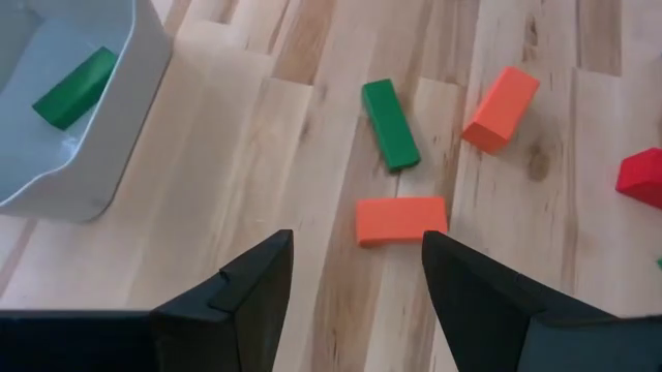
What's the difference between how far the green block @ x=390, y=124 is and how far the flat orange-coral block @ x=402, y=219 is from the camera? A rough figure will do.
The depth of the green block @ x=390, y=124 minus the depth of the flat orange-coral block @ x=402, y=219 comes out to 35mm.
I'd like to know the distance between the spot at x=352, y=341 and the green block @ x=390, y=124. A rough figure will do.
Straight-line distance, the spot at x=352, y=341 to the green block @ x=390, y=124: 164mm.
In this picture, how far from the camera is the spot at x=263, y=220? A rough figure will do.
The distance from the camera to the spot at x=263, y=220 is 258mm.
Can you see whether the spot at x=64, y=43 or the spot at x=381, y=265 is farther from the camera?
From the camera's viewpoint, the farther of the spot at x=64, y=43 and the spot at x=381, y=265 is the spot at x=64, y=43.
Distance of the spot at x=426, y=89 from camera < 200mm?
no
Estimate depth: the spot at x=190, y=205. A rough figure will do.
The distance from the camera to the spot at x=190, y=205 is 260mm.
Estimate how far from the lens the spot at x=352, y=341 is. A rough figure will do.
Along the camera's viewing axis, the spot at x=352, y=341 is 236mm out.
